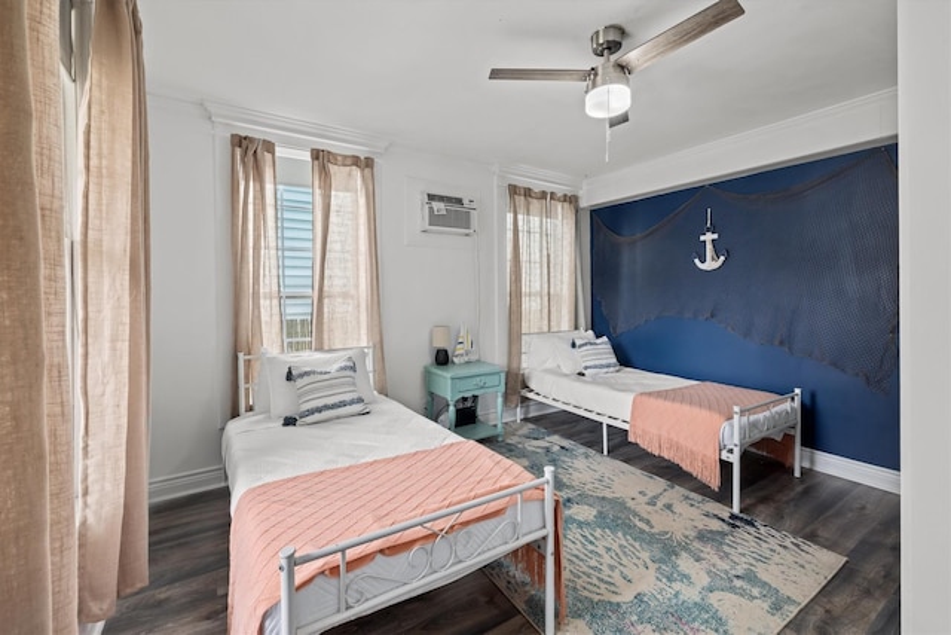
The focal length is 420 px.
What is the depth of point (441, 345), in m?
3.77
